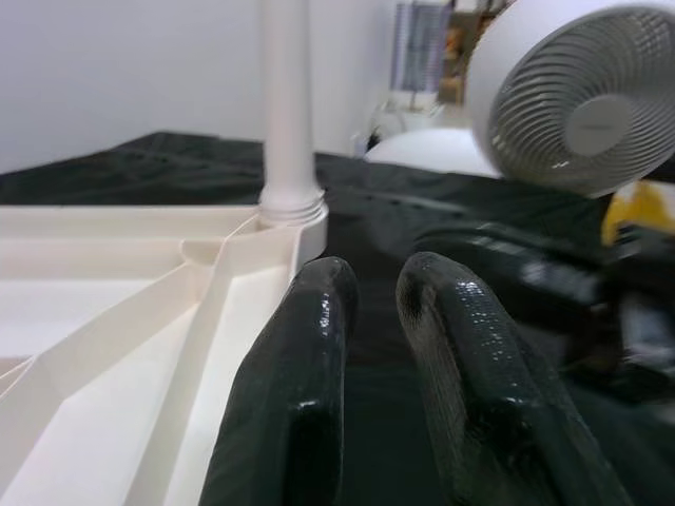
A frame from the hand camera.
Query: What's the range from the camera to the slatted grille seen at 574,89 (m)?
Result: ~0.47 metres
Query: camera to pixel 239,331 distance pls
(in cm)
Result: ~25 centimetres
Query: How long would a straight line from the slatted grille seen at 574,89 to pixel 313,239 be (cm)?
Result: ~36 centimetres
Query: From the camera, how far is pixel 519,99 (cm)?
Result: ~50 centimetres
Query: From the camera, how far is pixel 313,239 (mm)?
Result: ~339 millimetres
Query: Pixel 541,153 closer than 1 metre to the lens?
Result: yep
